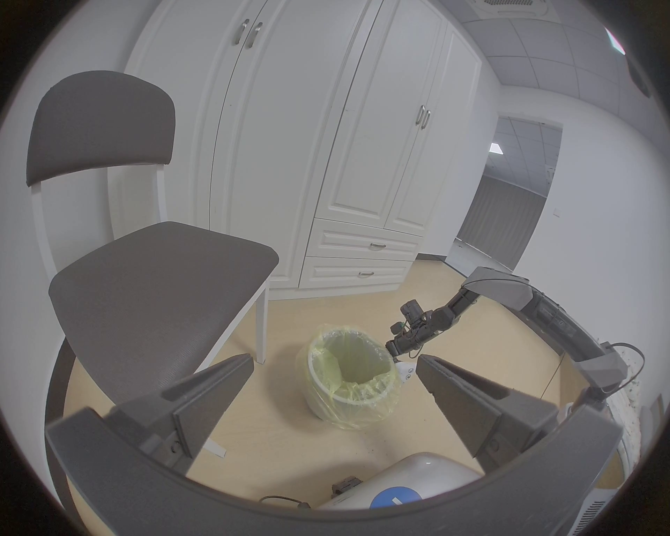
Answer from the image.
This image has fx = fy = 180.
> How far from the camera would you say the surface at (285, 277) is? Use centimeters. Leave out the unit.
83.6
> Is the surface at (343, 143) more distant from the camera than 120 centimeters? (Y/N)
N
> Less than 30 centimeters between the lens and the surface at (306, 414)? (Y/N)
N
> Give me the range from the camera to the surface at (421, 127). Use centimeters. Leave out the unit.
68.9
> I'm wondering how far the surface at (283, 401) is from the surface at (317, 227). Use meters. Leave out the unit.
0.666
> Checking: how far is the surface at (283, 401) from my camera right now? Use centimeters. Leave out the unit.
48.2
